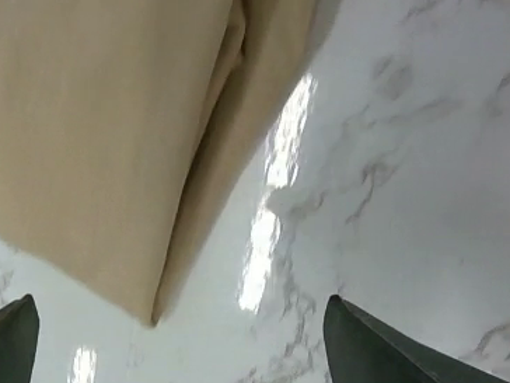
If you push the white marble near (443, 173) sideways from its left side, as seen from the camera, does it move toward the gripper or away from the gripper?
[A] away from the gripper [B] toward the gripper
[A] away from the gripper

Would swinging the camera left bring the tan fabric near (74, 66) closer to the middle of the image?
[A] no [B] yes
[B] yes

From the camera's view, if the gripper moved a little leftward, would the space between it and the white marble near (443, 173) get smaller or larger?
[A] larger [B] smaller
[A] larger

